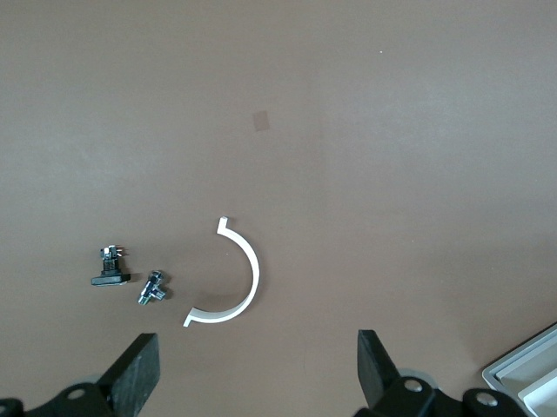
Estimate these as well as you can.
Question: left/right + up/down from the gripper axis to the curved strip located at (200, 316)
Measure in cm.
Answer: left by 12.5 / down by 14.6

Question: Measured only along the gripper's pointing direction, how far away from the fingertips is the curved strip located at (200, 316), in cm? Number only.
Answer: 38.4

